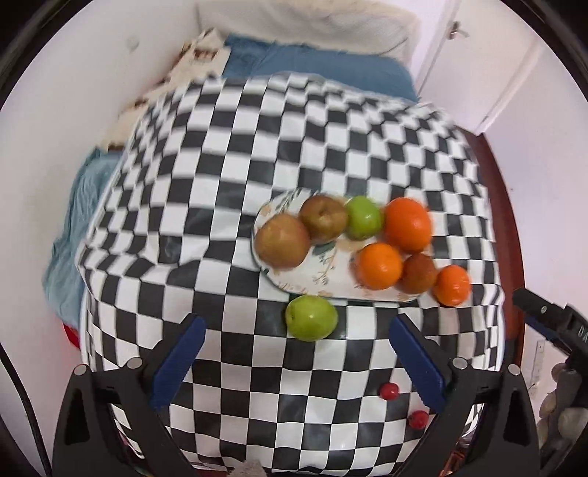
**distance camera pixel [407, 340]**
8.7cm

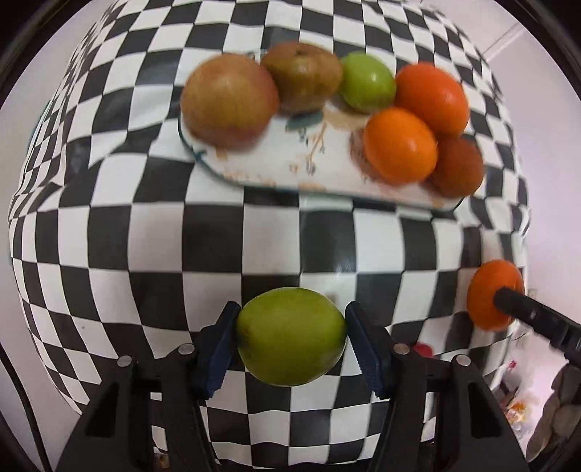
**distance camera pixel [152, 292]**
12.7cm

